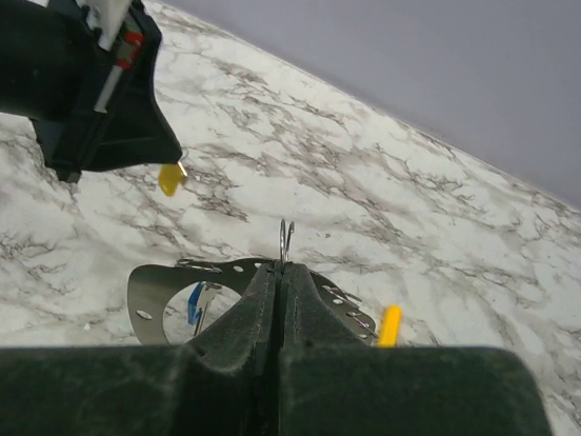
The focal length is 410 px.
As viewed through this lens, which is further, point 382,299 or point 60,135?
point 382,299

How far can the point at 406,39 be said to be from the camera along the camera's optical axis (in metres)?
0.614

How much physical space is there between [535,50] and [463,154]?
7.43 inches

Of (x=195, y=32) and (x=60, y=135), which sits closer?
(x=60, y=135)

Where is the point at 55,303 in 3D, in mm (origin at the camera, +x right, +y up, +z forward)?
(-236, -86, 418)

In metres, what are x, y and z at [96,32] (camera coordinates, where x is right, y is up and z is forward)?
(-0.090, 0.086, 0.193)

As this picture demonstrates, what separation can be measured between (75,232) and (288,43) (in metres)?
0.468

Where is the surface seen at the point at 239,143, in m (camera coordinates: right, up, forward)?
(-0.072, 0.106, 0.593)

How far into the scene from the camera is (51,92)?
204mm

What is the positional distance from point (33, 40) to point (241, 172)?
37.7cm

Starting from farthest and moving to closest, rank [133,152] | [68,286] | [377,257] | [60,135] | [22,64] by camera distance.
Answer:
[377,257], [68,286], [133,152], [60,135], [22,64]

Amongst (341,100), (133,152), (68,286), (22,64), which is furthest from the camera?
(341,100)

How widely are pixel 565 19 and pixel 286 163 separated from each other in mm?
401

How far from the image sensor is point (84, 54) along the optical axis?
20.1cm

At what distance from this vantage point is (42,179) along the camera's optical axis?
49.7 cm

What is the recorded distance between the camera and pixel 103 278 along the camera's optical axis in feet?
1.451

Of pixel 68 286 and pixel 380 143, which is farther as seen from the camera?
pixel 380 143

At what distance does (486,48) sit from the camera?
57.0cm

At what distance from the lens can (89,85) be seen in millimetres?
205

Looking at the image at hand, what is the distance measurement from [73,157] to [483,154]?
64.1cm

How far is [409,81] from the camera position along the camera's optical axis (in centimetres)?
65.8

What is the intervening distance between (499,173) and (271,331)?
0.693m

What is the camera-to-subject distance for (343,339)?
0.258 feet
